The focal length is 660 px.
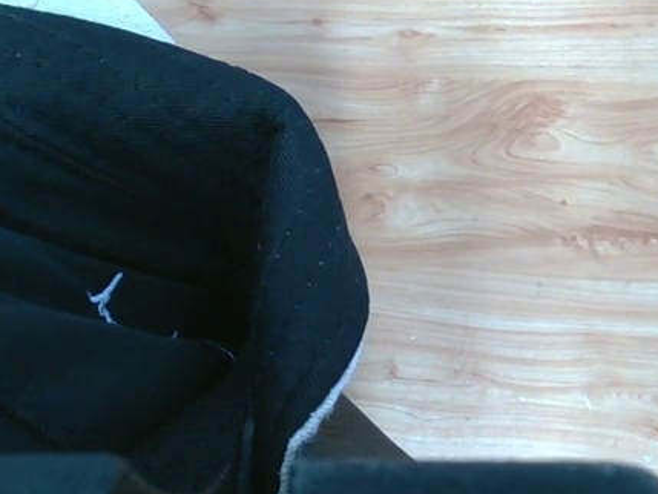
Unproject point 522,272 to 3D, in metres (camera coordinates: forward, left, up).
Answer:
(0.303, -0.088, -0.012)

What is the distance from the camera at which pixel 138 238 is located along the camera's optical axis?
0.605 feet

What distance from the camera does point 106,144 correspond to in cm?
17.1

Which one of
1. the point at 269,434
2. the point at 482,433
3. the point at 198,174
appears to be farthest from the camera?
the point at 482,433

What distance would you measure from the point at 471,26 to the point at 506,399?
174 millimetres

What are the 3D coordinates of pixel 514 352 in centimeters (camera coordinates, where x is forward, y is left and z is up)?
(30.0, -8.4, -4.8)

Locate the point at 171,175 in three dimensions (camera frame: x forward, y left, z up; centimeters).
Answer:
(17.7, 4.3, 1.9)

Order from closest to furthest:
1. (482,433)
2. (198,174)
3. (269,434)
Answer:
(269,434), (198,174), (482,433)

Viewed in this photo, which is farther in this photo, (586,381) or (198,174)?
(586,381)

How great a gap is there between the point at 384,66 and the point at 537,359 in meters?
0.153

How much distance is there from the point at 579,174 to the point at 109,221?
21.7 centimetres

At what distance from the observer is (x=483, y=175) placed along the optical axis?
30.8 cm

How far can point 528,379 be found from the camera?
11.73 inches

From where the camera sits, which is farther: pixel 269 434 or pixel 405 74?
pixel 405 74

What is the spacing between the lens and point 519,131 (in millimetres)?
310

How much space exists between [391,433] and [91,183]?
7.26 inches

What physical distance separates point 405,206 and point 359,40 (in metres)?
0.083

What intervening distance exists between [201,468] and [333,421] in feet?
0.079

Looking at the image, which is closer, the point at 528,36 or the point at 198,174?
the point at 198,174

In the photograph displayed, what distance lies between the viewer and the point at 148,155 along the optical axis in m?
0.173

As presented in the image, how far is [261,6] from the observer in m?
0.322

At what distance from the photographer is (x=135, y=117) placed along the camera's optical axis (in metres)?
0.170

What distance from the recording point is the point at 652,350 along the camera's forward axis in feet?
0.972
